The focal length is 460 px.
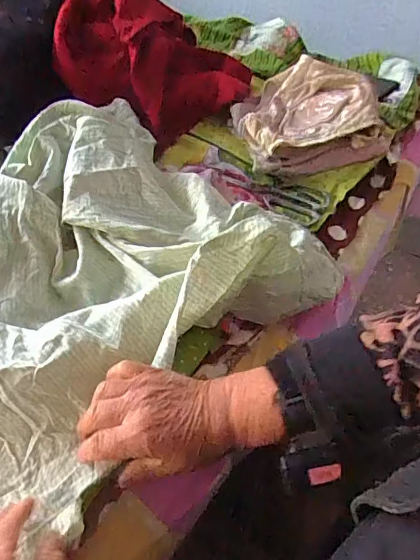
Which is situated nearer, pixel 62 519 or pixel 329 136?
pixel 62 519

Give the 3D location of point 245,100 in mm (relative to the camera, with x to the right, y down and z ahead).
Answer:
(52, -280, 733)

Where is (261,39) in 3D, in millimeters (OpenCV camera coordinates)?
(93, -450, 886)

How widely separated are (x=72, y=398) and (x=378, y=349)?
0.268 meters

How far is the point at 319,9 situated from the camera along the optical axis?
2.797ft

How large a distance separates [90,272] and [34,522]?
25.3 centimetres

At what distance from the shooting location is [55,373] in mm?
405

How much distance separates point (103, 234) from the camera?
51.0cm

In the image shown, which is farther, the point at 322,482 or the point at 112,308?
the point at 112,308

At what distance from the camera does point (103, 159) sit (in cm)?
54.9

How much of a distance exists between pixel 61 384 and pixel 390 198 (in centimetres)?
52.6

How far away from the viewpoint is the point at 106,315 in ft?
1.432

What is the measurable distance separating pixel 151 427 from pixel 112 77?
558mm

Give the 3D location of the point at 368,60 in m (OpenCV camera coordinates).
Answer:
(0.277, -0.390, 0.859)

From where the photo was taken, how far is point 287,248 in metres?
0.507

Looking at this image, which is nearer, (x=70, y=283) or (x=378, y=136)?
(x=70, y=283)

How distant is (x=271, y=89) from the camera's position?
28.68 inches

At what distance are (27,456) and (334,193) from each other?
1.681 feet

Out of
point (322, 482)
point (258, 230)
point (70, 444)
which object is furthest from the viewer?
point (258, 230)

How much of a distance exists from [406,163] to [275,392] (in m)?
0.529

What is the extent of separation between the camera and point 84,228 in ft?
1.692

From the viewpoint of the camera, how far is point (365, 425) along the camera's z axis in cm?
35.3

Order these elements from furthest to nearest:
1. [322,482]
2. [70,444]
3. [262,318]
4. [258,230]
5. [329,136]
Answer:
[329,136]
[262,318]
[258,230]
[70,444]
[322,482]
